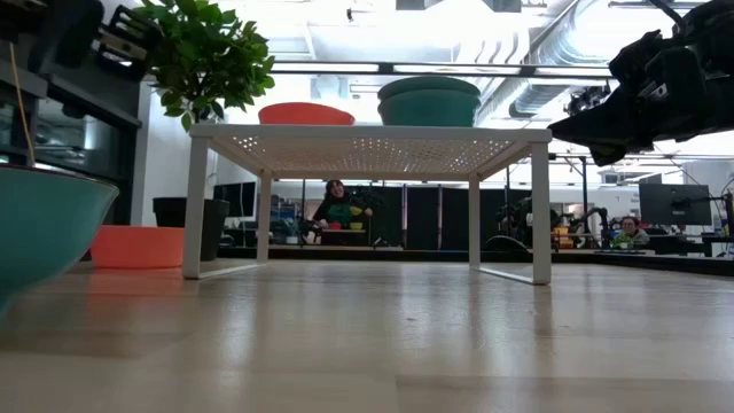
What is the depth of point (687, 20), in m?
0.403
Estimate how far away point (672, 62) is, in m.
0.319
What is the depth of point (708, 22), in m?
0.384
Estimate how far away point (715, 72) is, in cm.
40.0
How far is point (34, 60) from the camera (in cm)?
22.4
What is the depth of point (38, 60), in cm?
22.4
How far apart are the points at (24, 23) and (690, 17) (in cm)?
61.8
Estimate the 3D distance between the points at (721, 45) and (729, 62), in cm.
2.0
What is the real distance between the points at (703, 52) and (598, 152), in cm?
14.2
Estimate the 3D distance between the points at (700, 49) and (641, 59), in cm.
6.4
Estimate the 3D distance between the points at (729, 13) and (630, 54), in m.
0.090
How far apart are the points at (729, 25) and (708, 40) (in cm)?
1.9
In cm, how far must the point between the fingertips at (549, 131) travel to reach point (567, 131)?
1.8
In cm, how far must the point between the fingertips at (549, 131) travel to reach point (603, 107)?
5.5
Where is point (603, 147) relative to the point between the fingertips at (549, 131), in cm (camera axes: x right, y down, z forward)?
5.8, 1.9, -0.3
